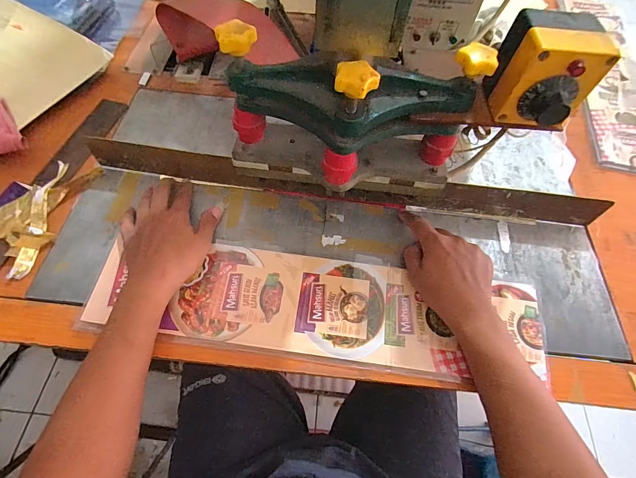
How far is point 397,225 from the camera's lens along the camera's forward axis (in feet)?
1.548

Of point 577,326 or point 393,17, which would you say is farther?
point 577,326

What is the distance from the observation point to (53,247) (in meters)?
0.438

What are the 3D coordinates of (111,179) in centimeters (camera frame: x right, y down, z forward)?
(-31.4, -9.0, 49.6)

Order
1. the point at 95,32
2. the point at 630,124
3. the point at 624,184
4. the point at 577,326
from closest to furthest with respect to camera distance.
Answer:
1. the point at 577,326
2. the point at 624,184
3. the point at 630,124
4. the point at 95,32

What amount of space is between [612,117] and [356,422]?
0.736m

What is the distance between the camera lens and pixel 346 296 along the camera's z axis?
416mm

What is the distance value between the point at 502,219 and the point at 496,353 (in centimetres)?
22.9

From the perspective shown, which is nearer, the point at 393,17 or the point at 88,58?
the point at 393,17

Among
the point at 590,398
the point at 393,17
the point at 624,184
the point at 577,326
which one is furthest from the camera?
the point at 624,184

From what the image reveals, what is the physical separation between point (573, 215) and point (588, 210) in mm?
18

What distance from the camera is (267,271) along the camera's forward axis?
42.8 cm

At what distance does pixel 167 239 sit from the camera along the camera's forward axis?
0.383 metres

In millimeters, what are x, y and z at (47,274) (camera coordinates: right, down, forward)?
(-349, 45, 423)

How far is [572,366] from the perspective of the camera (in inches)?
15.23

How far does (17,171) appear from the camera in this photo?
1.586 ft

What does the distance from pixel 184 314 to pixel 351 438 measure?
377 millimetres

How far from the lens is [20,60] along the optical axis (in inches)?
22.09

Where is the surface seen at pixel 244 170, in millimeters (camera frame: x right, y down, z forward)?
(-92, -86, 411)

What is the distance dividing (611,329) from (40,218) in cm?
76.1

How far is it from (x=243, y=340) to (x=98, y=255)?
0.230 metres

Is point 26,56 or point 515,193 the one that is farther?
point 26,56

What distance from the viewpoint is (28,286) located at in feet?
1.355
